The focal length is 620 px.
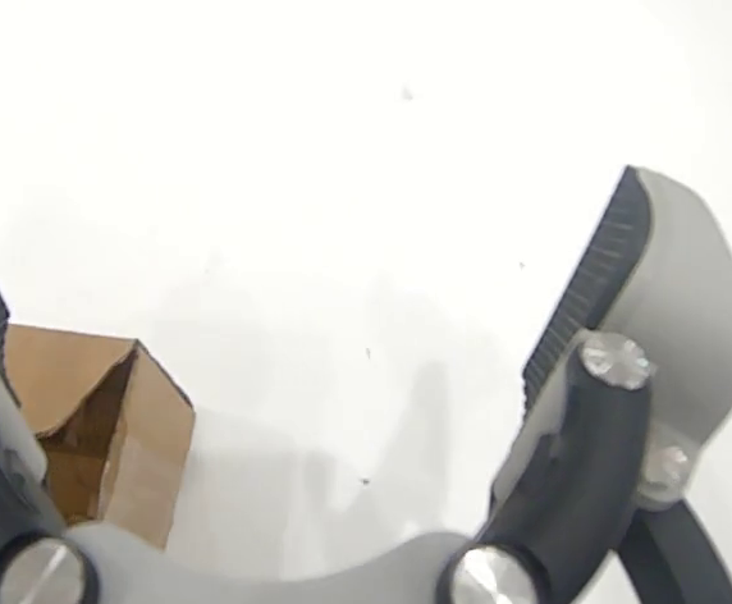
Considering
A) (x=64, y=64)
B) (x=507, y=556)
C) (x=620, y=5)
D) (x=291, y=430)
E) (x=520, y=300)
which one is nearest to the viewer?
(x=507, y=556)

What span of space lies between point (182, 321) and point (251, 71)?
0.144 meters

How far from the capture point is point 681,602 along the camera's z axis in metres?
0.088

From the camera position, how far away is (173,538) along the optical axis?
225 mm

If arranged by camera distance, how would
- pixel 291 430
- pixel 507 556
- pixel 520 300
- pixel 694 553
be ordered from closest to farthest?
1. pixel 507 556
2. pixel 694 553
3. pixel 291 430
4. pixel 520 300

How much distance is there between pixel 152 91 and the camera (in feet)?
1.001

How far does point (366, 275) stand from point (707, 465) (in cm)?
13.6

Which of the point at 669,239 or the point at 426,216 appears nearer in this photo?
the point at 669,239

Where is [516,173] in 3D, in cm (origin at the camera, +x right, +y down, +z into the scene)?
(7.2, -6.0, 29.7)

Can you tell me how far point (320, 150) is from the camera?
29.6cm

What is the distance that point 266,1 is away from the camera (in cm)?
33.7

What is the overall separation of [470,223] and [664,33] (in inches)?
6.53

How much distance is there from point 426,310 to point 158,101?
0.172 m

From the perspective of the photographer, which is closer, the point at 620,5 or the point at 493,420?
the point at 493,420

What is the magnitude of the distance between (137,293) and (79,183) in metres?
0.069

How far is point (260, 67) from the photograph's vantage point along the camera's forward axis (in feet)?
1.036

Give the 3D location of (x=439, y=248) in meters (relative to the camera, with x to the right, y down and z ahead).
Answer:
(0.034, -0.023, 0.279)

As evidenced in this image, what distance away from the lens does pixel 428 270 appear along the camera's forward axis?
0.275m

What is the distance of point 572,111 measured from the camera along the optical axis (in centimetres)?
31.4

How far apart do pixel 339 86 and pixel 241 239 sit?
10.2 centimetres

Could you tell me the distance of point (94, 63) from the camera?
12.24 inches

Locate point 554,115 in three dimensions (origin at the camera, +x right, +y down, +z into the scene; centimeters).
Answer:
(9.5, -9.1, 31.2)

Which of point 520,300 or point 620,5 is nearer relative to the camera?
point 520,300
